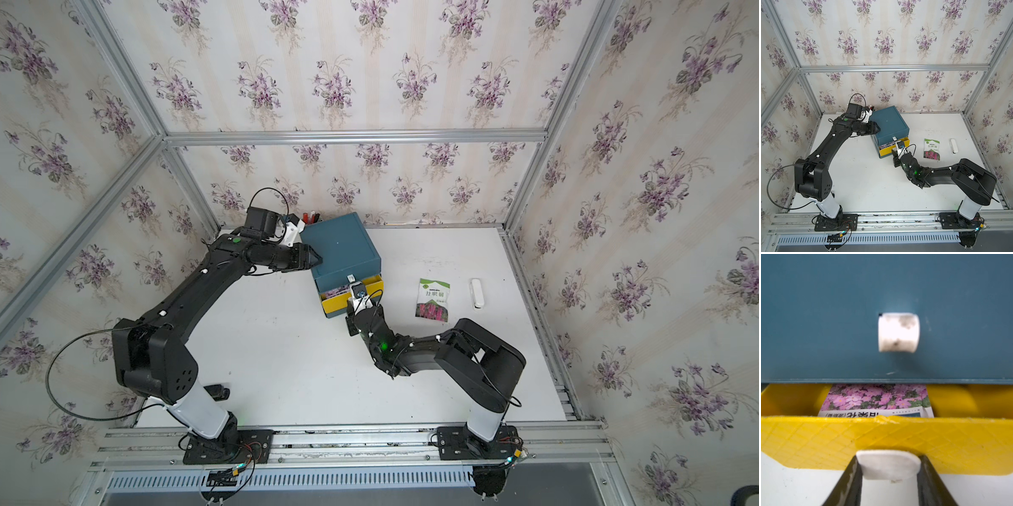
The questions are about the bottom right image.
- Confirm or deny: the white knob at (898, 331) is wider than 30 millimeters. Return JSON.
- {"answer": false}
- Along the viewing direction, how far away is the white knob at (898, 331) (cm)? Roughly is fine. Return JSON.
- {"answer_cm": 5}
